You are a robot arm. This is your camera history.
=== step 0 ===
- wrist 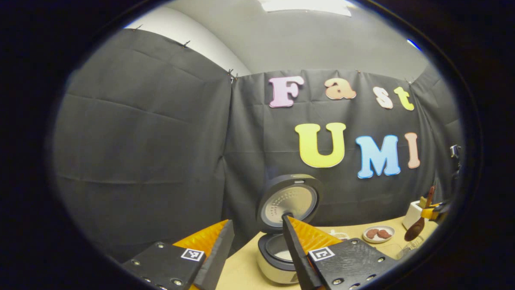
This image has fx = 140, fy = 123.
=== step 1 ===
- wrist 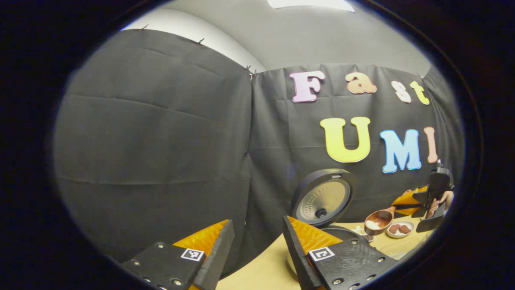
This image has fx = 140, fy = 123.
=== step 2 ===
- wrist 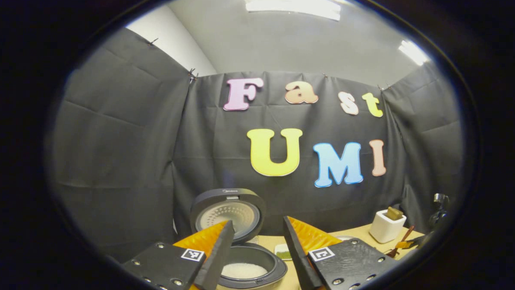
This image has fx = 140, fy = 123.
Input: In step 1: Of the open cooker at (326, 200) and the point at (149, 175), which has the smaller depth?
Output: The open cooker at (326, 200).
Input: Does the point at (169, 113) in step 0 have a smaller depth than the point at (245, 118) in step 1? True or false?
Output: True.
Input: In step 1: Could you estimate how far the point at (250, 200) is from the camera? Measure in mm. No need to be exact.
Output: 963 mm.
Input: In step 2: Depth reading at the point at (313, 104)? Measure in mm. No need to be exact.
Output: 935 mm.
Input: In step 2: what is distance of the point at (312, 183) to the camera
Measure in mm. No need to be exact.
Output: 773 mm.
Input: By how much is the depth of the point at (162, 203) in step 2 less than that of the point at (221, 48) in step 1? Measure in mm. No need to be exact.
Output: 865 mm.
